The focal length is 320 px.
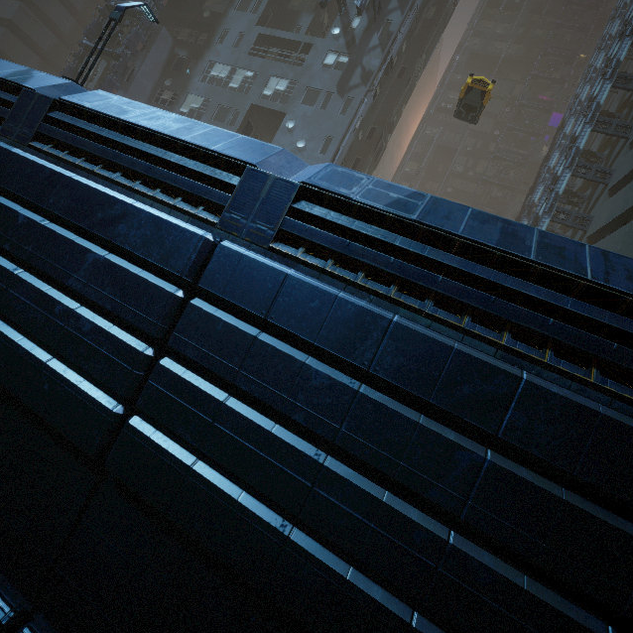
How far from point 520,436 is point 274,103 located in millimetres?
25381

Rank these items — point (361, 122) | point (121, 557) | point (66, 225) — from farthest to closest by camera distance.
1. point (361, 122)
2. point (66, 225)
3. point (121, 557)

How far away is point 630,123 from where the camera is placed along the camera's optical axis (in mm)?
18150

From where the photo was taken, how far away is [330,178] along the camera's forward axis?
17.0ft

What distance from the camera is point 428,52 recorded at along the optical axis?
28849mm

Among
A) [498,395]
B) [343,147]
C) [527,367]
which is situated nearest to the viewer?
[498,395]

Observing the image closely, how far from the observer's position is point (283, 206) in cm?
494

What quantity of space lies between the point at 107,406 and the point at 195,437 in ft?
4.91

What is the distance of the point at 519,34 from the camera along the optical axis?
4520cm

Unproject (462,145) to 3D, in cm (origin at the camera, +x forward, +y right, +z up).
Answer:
(4420, 2034, 2382)

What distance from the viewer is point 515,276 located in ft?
13.8

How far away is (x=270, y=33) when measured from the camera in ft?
76.7

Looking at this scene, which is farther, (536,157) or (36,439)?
(536,157)

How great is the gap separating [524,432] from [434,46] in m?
38.3

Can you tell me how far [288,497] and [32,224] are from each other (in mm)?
6176

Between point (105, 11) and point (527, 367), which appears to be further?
point (105, 11)

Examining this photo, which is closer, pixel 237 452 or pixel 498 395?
pixel 498 395

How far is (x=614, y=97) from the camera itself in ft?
81.2

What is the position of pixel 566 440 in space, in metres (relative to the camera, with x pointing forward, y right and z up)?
(3.25, 2.55, -1.26)

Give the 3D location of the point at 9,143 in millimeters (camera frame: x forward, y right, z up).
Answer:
(6664, -6453, 3636)

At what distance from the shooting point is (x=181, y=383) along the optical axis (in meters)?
4.34

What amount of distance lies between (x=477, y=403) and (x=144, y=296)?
467 centimetres

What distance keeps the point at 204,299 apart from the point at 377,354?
2.66 m
